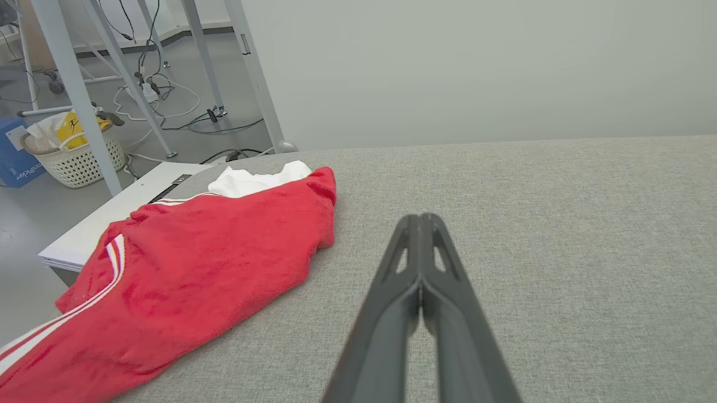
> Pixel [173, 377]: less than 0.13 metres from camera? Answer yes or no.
No.
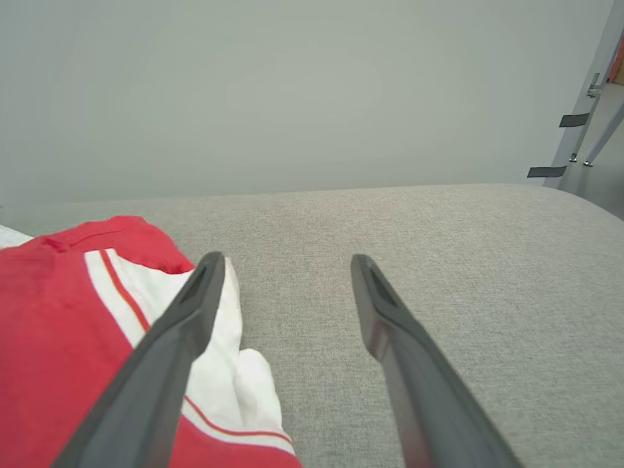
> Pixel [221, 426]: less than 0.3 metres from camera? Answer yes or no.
Yes.
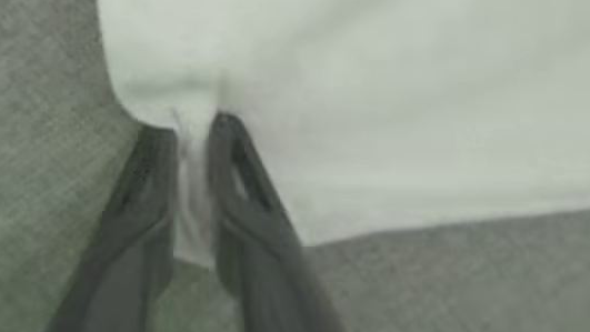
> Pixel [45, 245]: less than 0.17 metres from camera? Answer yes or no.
Yes.
